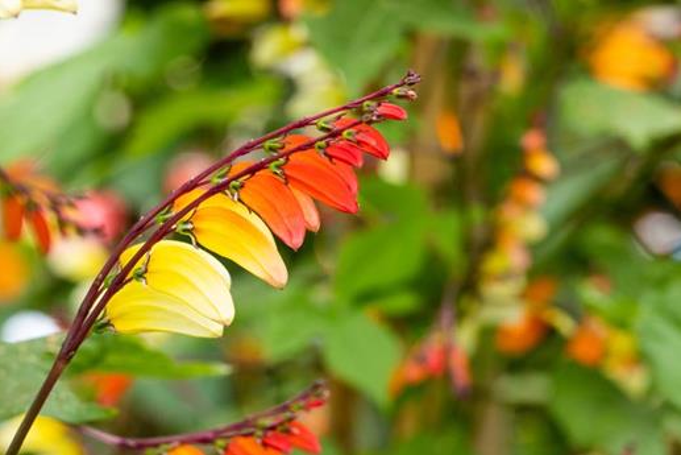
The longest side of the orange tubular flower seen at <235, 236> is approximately 2.2 cm.
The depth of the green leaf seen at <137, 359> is 39.9 cm.
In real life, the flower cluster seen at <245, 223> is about 6.3 cm long.
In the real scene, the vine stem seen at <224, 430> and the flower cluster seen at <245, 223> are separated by 4.5 cm, point to point.
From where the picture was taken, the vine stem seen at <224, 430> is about 34.7 cm away.
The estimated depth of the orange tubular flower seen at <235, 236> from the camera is 32.3 cm.
